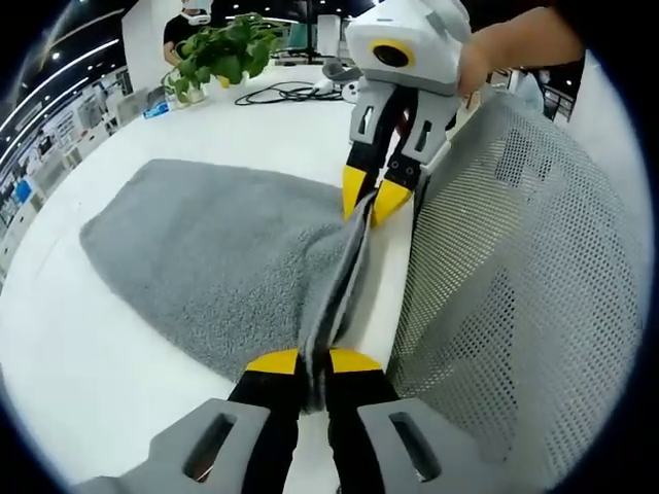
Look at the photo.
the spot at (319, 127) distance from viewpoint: 33.8cm
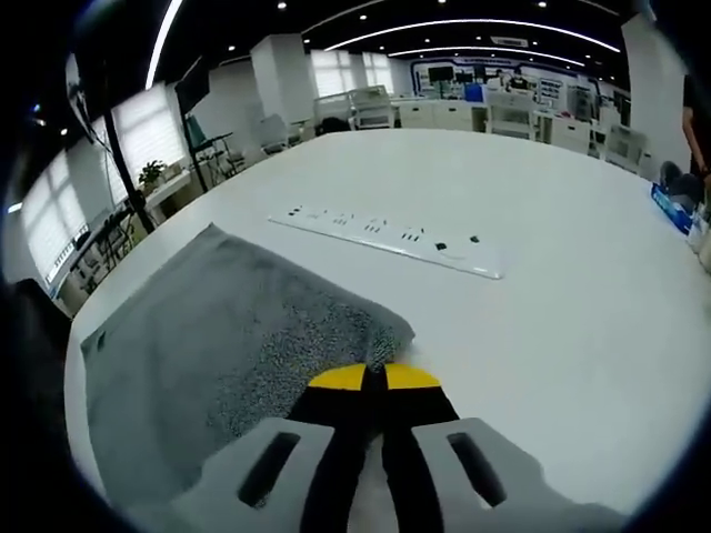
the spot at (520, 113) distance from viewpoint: 152.1cm
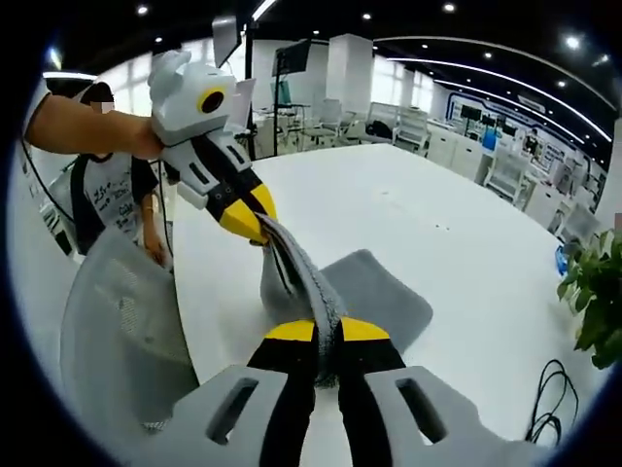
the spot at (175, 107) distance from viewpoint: 11.6cm
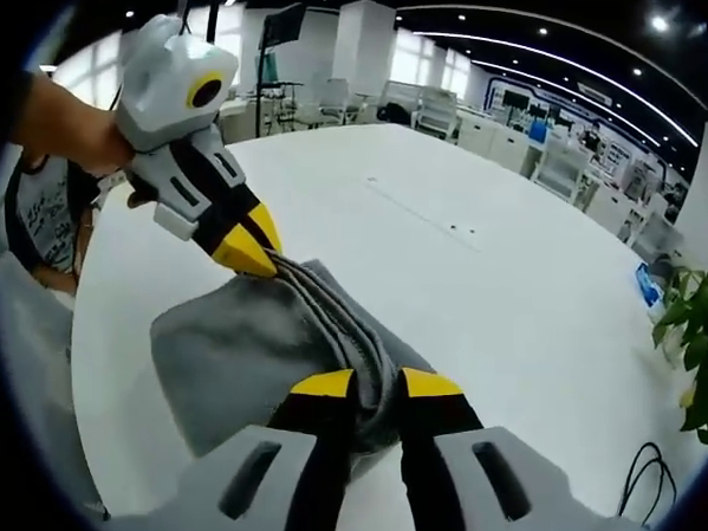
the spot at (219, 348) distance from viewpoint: 15.6cm
